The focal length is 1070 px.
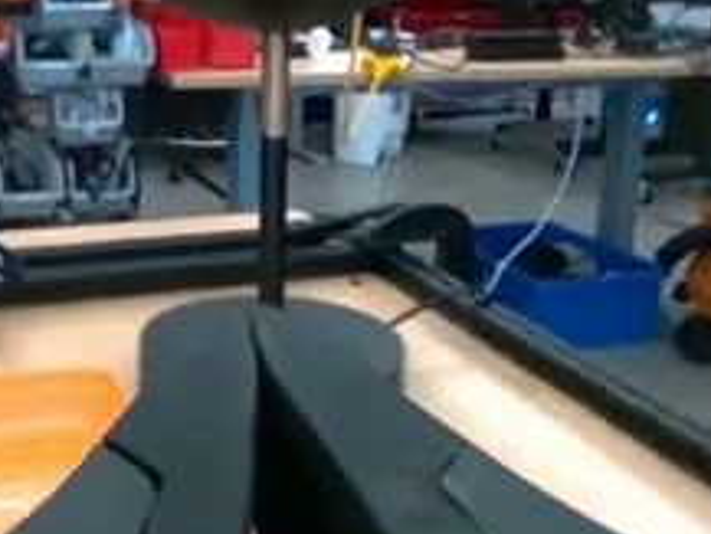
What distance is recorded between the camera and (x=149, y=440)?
7.4cm

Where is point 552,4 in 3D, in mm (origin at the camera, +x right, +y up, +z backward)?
(623, 861, -3584)

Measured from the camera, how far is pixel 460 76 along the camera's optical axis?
292.0 centimetres

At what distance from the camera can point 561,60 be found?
3.171m

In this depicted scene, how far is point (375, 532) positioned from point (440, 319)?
705mm

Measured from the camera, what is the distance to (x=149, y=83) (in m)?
2.597

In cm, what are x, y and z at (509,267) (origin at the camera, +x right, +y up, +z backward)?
(42.3, 0.8, -321.9)

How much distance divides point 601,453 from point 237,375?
53.0cm

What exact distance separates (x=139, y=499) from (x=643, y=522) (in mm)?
499

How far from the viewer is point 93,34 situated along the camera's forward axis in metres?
2.319

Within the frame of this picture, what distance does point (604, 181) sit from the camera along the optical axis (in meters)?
3.590

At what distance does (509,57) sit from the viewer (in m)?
3.177

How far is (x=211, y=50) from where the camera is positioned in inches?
100.67

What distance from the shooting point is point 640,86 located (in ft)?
11.340

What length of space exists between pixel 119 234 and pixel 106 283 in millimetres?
147

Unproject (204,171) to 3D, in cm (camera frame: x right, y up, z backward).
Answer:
(-48.4, 30.2, -334.0)

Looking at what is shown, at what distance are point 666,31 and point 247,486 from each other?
3.978 m

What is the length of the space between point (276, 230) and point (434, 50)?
2.605m
